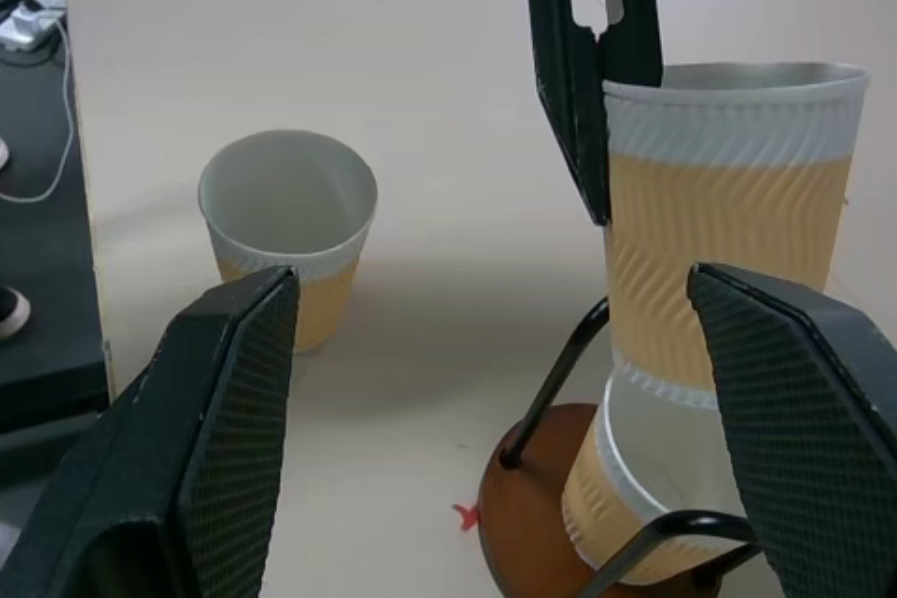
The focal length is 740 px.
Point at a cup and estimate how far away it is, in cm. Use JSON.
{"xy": [286, 197], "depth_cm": 33.5}
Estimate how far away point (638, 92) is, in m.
0.182
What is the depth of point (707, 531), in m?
0.207
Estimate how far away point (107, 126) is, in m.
0.430
